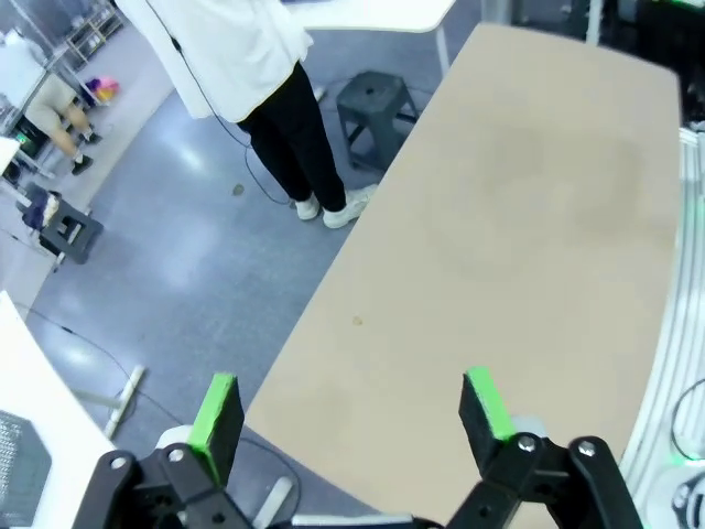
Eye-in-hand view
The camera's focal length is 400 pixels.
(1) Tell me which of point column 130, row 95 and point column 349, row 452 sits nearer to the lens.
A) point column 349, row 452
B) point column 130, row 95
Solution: A) point column 349, row 452
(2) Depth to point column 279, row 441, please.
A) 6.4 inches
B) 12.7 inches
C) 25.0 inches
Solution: C) 25.0 inches
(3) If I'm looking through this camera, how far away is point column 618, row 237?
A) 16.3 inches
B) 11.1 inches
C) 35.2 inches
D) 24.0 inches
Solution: D) 24.0 inches
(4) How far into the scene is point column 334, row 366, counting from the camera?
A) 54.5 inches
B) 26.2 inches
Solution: B) 26.2 inches
